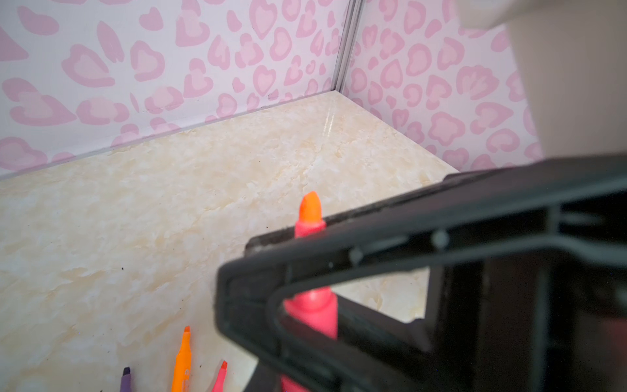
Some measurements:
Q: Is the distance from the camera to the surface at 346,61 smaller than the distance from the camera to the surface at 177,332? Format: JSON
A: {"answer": false}
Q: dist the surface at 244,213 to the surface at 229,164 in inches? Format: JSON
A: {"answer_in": 4.9}
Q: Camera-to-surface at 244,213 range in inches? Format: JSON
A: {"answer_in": 15.0}
